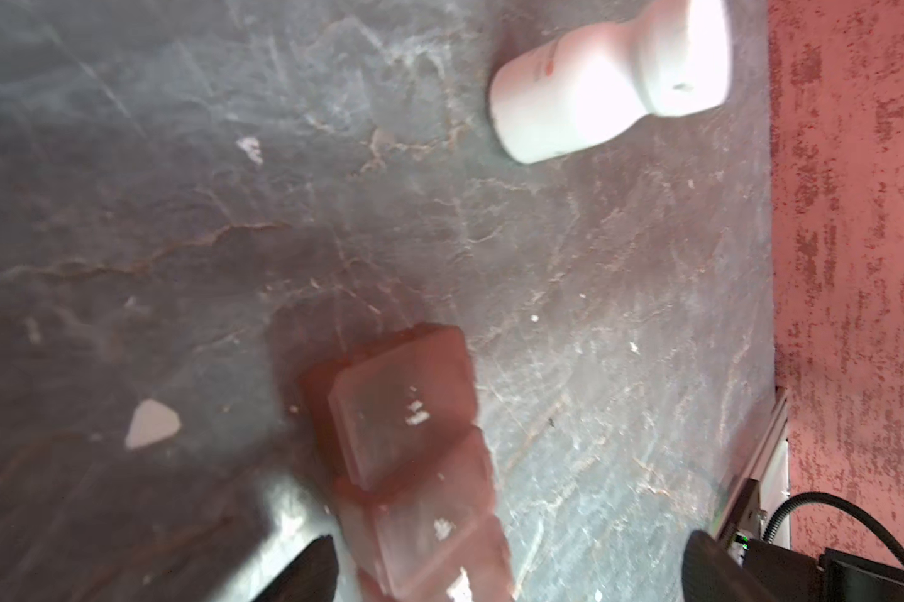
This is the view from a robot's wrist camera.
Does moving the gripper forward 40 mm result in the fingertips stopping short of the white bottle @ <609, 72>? Yes.
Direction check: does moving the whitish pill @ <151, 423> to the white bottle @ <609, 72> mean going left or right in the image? Right.
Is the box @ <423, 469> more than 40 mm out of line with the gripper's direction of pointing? No.
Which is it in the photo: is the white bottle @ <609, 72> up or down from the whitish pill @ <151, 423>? Up.
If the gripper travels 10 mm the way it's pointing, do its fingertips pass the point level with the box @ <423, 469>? No.
